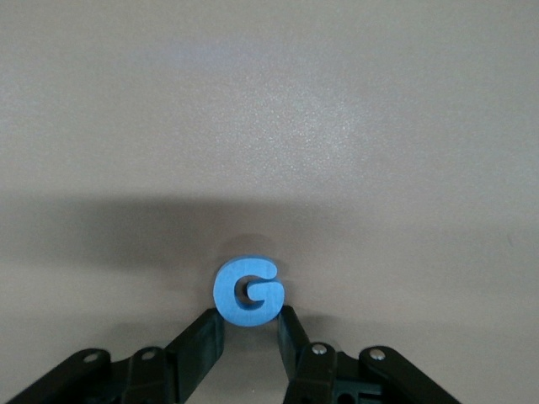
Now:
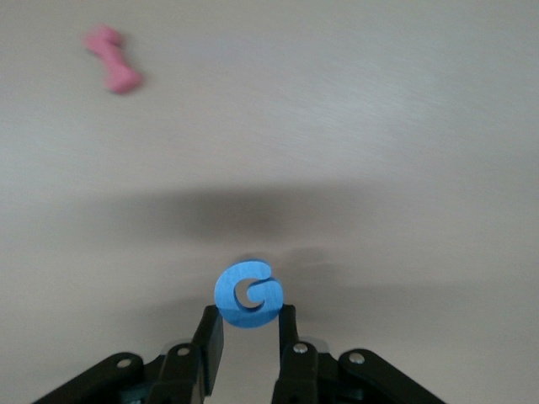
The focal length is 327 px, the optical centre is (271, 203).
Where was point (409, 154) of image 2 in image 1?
[366, 81]
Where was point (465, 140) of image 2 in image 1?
[426, 79]
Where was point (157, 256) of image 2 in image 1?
[39, 141]
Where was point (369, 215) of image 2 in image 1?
[310, 141]
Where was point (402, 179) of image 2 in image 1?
[354, 108]
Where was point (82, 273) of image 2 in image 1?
out of view
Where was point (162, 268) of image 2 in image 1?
[43, 158]
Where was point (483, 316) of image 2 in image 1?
[414, 281]
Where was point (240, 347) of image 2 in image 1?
[126, 277]
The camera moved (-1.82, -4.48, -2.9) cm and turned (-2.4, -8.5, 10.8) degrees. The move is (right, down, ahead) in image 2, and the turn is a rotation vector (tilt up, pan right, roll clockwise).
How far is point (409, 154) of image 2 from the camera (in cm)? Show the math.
Same point in image 1: (366, 81)
Lens distortion: small
Corrected for the turn = (366, 81) rotated by (2.4, 8.5, -10.8) degrees = (395, 37)
Shift in y = 37 - 154 = -117 px
Pixels from centre = 37 - 203 = -166 px
Depth = (focal length * move down - pixels from centre * move ahead) / shift = (327 * (-4.48) - (-166) * (-2.9)) / (-117) = (-1464.96 - 481.4) / (-117) = -1946.36 / (-117) = 16.6 cm
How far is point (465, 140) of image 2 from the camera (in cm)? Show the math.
Same point in image 1: (426, 79)
Lens distortion: small
Corrected for the turn = (426, 79) rotated by (2.4, 8.5, -10.8) degrees = (463, 17)
Shift in y = 17 - 140 = -123 px
Pixels from centre = 17 - 203 = -186 px
Depth = (focal length * move down - pixels from centre * move ahead) / shift = (327 * (-4.48) - (-186) * (-2.9)) / (-123) = (-1464.96 - 539.4) / (-123) = -2004.36 / (-123) = 16.3 cm
